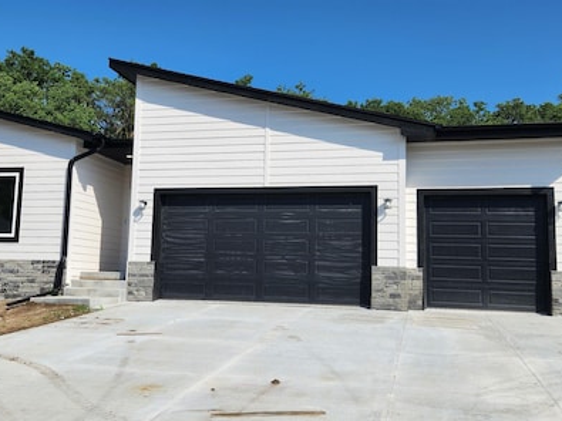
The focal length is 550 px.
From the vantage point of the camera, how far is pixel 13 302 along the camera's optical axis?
10912 mm

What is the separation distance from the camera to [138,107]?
39.1 ft

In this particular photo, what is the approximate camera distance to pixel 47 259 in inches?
459

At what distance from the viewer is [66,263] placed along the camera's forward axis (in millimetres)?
11604

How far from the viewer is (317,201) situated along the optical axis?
11249 millimetres

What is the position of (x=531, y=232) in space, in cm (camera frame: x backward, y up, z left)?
(-1101, -43, -491)

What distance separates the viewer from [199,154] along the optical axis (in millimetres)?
11613

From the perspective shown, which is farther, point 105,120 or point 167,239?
point 105,120

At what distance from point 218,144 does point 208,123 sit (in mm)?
515

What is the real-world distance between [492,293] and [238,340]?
19.7 feet

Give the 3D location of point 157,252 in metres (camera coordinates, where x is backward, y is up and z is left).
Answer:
(-11.59, -0.90, 2.66)

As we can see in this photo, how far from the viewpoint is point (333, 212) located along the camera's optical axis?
36.6 ft

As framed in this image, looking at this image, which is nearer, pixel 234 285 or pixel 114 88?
pixel 234 285

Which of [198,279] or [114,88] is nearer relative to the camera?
[198,279]

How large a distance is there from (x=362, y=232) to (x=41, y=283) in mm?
6919

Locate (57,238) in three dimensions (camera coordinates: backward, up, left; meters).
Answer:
(-11.70, -0.61, 4.89)

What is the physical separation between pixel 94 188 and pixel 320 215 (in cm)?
543

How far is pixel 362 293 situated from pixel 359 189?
207 centimetres

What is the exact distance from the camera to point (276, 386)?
524 cm

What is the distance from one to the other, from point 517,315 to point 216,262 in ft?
19.6

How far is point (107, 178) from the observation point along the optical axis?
1326 cm
